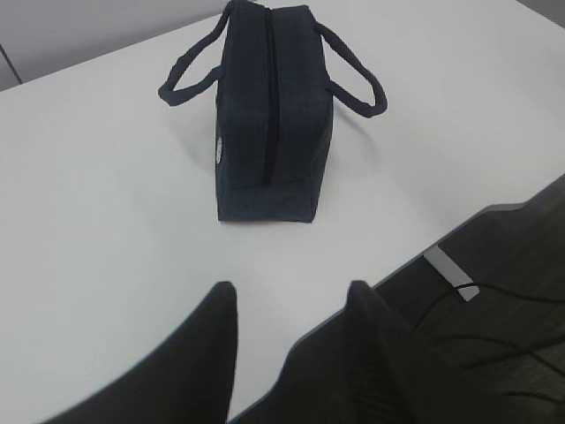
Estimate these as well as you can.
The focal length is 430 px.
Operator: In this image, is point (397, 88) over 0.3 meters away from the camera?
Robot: Yes
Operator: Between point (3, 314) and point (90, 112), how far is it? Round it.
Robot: Around 0.29 meters
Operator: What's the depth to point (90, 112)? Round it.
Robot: Around 0.62 meters
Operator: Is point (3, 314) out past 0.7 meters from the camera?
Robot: No
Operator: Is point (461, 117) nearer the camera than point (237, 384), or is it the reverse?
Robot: Point (237, 384)
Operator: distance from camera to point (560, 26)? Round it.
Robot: Around 0.78 meters
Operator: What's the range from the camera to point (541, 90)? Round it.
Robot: Around 0.69 meters
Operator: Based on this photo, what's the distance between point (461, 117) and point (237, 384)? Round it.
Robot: Around 0.48 meters
